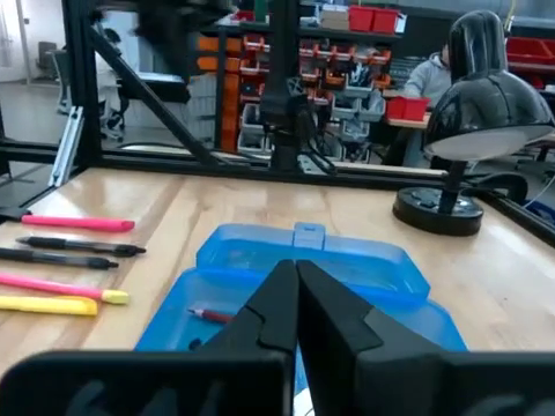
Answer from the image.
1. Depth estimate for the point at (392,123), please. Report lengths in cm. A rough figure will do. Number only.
207
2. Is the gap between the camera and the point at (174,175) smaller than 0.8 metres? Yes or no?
Yes
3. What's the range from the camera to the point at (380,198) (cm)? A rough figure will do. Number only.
65
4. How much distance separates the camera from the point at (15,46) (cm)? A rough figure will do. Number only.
377
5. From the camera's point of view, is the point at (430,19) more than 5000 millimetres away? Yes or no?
No
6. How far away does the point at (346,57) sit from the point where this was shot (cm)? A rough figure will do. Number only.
198
